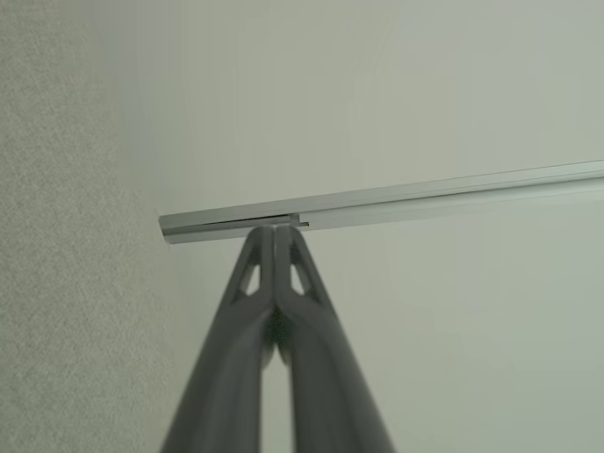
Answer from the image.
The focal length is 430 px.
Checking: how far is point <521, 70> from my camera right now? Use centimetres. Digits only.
63.4

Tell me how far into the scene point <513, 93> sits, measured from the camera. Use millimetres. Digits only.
648

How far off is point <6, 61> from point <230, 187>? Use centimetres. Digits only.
50.2

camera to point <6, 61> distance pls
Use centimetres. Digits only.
22.2

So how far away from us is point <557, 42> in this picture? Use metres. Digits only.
0.616

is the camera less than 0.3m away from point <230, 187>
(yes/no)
No

